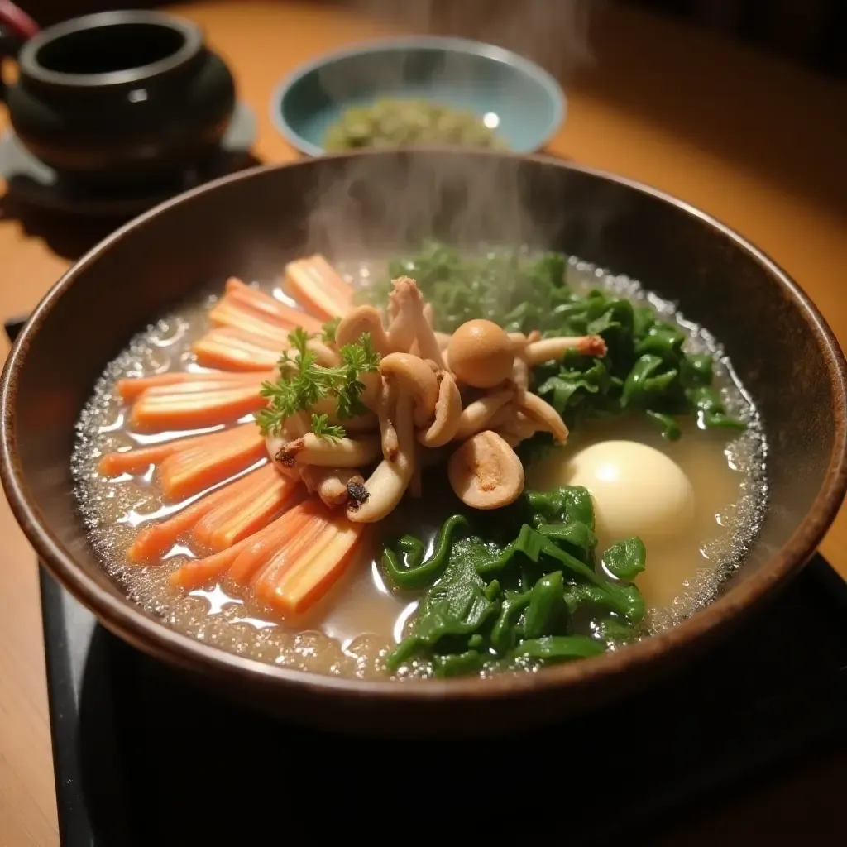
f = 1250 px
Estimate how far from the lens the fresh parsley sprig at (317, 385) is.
Approx. 0.301 metres.

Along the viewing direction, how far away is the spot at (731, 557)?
Approx. 0.310 metres.

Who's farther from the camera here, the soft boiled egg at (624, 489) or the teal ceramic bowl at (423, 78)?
The teal ceramic bowl.

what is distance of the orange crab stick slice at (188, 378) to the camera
Approx. 0.346 metres.

